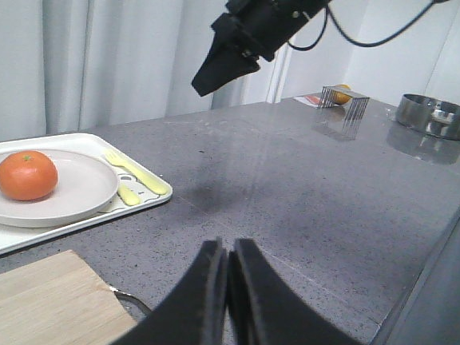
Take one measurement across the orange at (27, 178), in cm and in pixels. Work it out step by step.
Physical size ≈ 6.6 cm
Edge pixels: (27, 150), (27, 200)
Size in the image = 200 - 150 = 50 px
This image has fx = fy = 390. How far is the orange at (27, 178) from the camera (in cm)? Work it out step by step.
Depth = focal length * physical size / size in the image = 390 * 6.6 / 50 = 51.5 cm
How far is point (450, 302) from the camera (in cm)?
105.6
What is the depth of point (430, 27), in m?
1.43
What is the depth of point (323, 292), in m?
0.48
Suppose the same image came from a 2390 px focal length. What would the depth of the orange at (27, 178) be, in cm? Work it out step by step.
Depth = focal length * physical size / size in the image = 2390 * 6.6 / 50 = 315.5 cm
